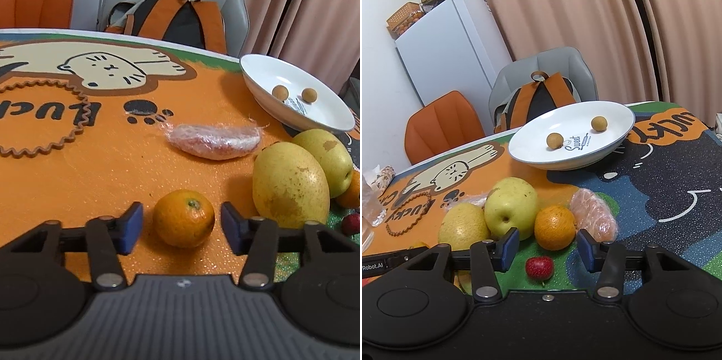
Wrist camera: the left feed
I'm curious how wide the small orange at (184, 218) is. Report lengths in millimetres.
~37 mm
